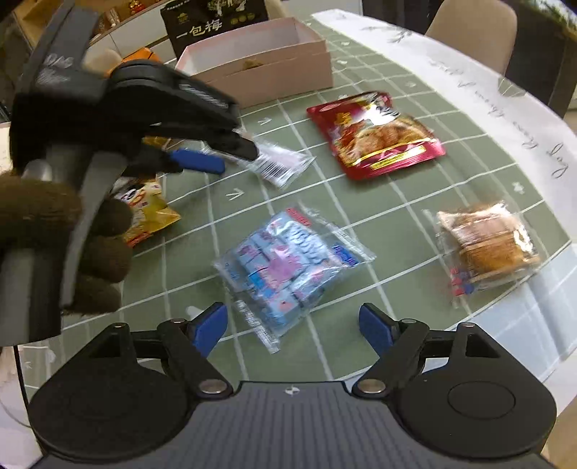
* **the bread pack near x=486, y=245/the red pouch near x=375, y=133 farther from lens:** the red pouch
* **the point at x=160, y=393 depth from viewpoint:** 1.9 in
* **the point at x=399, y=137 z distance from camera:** 8.4 in
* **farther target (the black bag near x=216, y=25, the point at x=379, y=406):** the black bag near x=216, y=25
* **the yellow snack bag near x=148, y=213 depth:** 8.2 in
